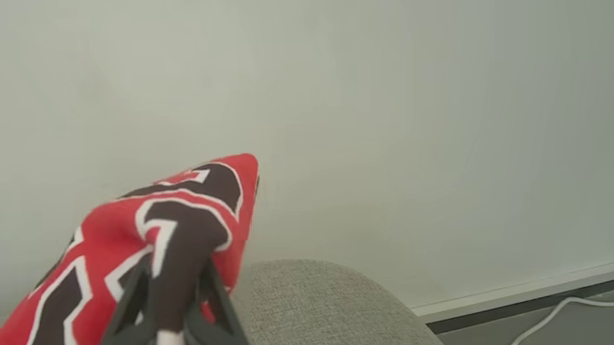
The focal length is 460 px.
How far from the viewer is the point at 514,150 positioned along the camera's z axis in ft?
1.82

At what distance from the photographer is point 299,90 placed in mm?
400

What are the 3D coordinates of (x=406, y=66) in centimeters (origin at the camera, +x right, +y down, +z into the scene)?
(8.0, -8.8, 43.0)

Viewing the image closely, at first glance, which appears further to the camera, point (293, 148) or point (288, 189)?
point (288, 189)

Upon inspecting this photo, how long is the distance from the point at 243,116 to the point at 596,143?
0.43m

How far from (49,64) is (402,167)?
35.6 centimetres

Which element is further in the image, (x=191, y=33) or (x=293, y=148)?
(x=293, y=148)

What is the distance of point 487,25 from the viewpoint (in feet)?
1.44

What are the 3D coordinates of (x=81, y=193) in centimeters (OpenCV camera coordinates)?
(-18.8, 1.6, 36.0)

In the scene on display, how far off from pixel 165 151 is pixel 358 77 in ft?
0.57

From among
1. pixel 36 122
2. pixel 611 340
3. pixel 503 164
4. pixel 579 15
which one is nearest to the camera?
pixel 36 122

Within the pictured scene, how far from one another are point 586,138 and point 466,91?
198mm

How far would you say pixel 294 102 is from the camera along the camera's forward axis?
0.40 metres

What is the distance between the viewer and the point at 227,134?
15.17 inches

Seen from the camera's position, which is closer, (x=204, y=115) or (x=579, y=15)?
(x=204, y=115)

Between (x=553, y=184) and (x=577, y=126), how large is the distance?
7.9 centimetres

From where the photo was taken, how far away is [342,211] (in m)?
0.53

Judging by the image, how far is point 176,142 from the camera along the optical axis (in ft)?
1.23

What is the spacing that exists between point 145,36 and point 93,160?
4.29 inches

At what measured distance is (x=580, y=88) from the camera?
539 mm

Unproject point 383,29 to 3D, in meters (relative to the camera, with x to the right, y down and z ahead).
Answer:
(0.057, -0.113, 0.401)

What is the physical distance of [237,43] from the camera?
0.36 meters

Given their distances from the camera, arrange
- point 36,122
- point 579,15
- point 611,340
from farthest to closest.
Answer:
1. point 611,340
2. point 579,15
3. point 36,122
